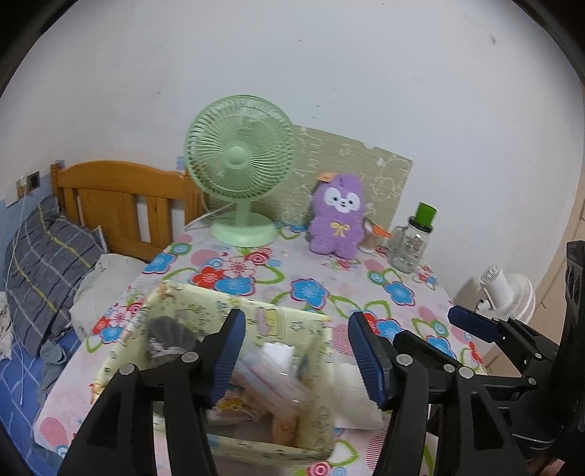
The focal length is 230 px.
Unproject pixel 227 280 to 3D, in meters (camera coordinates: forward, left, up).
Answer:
(0.399, 0.124, -0.046)

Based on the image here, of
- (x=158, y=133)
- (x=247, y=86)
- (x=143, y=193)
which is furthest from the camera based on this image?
(x=143, y=193)

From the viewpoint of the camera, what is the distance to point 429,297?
0.479m

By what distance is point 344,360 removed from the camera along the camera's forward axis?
0.981 feet

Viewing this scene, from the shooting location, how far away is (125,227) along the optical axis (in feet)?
2.220

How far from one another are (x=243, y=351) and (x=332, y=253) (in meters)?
0.404

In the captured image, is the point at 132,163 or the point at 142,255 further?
the point at 142,255

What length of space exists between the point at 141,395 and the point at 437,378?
0.111 metres

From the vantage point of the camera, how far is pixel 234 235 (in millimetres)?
505

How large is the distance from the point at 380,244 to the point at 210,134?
0.561m

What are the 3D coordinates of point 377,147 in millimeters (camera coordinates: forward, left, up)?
(535, -226, 294)

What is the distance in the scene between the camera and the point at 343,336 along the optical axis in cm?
33.9

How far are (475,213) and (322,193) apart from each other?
22.00 inches

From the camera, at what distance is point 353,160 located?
1.840ft

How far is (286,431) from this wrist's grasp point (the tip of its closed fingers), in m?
0.142

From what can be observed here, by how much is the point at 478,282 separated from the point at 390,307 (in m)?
0.658

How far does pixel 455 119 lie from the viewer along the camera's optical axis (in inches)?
17.63

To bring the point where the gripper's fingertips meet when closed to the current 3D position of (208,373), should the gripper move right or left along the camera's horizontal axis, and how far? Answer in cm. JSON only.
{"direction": "left", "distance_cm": 3.1}

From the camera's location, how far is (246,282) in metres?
0.406

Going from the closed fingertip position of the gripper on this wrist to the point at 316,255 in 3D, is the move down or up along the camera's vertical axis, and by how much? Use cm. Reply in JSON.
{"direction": "up", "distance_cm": 3.6}

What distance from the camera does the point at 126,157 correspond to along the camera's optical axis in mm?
564

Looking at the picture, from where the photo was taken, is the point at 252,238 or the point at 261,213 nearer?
the point at 252,238

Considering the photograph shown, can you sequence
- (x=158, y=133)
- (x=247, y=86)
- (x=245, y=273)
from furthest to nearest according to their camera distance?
(x=158, y=133)
(x=247, y=86)
(x=245, y=273)

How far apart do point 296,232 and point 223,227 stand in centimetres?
20.3

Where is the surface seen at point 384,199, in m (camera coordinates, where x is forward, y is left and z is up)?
(0.607, -0.262, 0.163)

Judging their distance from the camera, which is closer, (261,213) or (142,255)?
(261,213)

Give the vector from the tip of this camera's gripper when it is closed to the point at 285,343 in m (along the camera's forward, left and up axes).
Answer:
(0.123, 0.011, -0.069)
